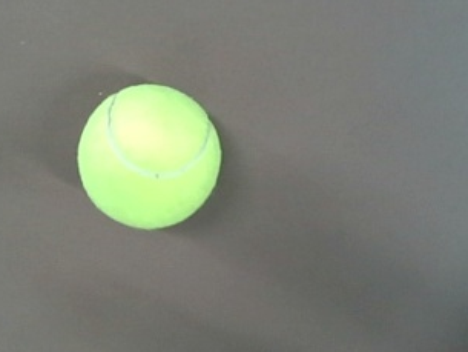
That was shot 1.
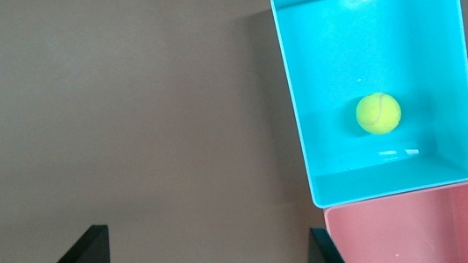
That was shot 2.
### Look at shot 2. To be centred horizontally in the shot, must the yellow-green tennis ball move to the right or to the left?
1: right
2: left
2

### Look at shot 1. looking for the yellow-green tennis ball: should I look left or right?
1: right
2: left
2

